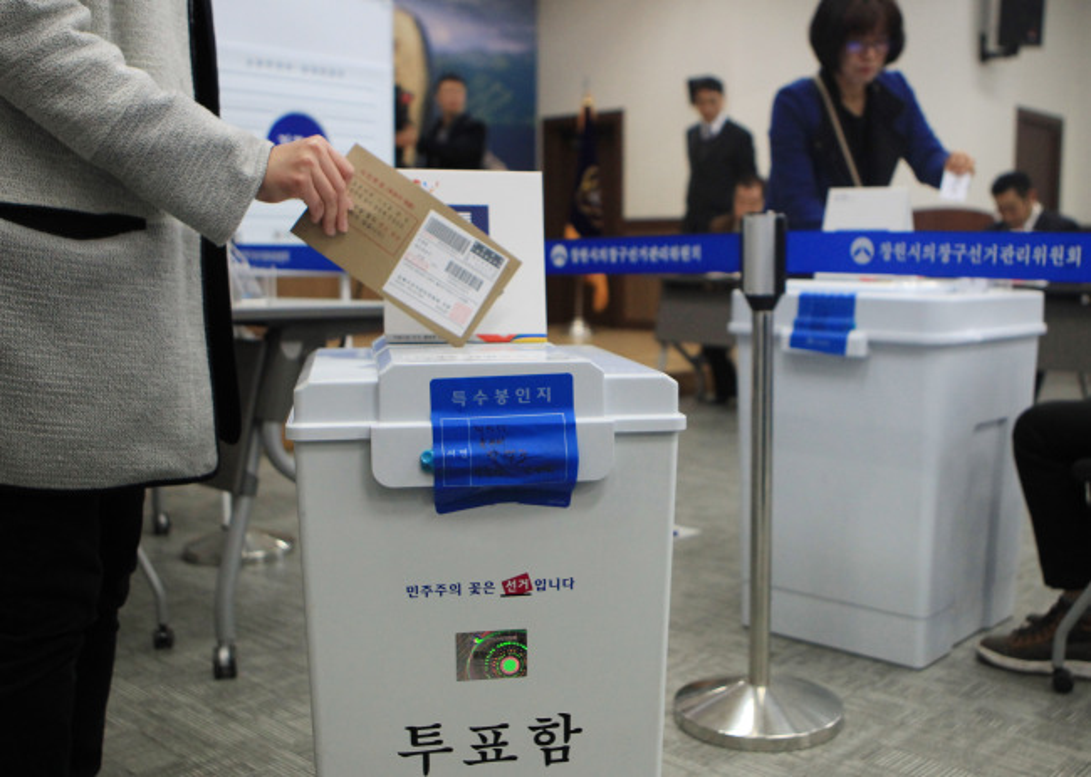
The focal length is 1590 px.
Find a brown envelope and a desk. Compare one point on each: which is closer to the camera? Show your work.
Brown envelope: pixel (415, 250), depth ≈ 206.4 cm
Desk: pixel (267, 420), depth ≈ 307.7 cm
Compare the depths: 206.4 < 307.7
Closer: brown envelope
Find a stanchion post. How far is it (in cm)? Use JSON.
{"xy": [756, 692], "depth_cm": 266.3}
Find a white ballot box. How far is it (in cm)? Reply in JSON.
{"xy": [892, 460], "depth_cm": 286.6}
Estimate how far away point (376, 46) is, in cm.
414.0
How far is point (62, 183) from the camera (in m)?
1.906
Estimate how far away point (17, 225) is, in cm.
186.4
